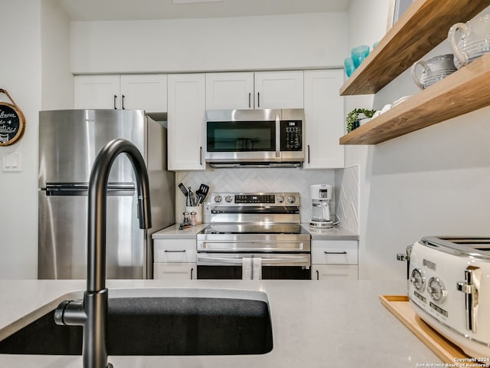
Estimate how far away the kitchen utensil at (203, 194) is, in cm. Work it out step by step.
Edges: (206, 184), (197, 205)
Real span ≈ 21.5 cm
Span in pixels = √((206 − 197)² + (205 − 184)²) = 23 px
Focal length ≈ 290 px
Depth = focal length × real span / span in pixels = 290 × 21.5 / 23 = 271.1 cm
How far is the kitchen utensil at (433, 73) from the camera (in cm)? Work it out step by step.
Edges: (412, 78), (453, 55)
Real span ≈ 14.1 cm
Span in pixels = √((453 − 412)² + (78 − 55)²) = 47 px
Depth = focal length × real span / span in pixels = 290 × 14.1 / 47 = 87.0 cm
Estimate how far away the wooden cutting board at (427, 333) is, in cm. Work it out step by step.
Edges: (388, 295), (464, 366)
Real span ≈ 24.1 cm
Span in pixels = √((464 − 388)² + (366 − 295)²) = 104 px
Depth = focal length × real span / span in pixels = 290 × 24.1 / 104 = 67.2 cm
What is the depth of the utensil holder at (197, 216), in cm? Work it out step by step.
Edges: (194, 206), (194, 225)
Real span ≈ 18.2 cm
Span in pixels = 225 − 206 = 19 px
Depth = focal length × real span / span in pixels = 290 × 18.2 / 19 = 277.8 cm
